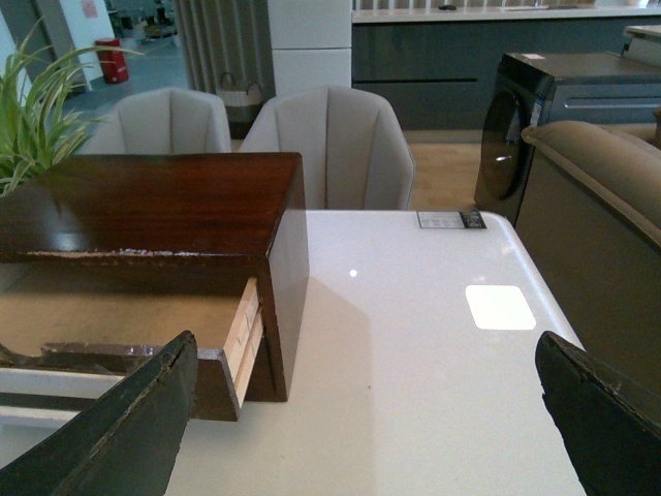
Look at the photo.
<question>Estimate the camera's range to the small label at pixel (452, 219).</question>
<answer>Approx. 85.8 centimeters.</answer>
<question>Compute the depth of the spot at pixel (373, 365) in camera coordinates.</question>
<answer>Approx. 54.2 centimeters.</answer>
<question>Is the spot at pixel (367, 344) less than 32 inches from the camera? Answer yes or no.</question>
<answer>Yes.</answer>
